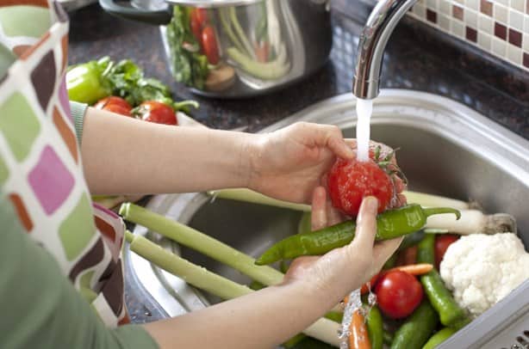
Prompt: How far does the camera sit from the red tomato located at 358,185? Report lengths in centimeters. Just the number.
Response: 108.6

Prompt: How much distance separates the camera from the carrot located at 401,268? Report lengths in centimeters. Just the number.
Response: 124.1

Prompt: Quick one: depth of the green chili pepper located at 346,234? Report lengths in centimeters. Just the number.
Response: 109.6

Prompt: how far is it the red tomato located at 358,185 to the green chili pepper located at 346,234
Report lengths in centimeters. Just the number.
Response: 5.2

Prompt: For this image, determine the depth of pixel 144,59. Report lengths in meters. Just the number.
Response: 1.560

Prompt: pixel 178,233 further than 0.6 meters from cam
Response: Yep.

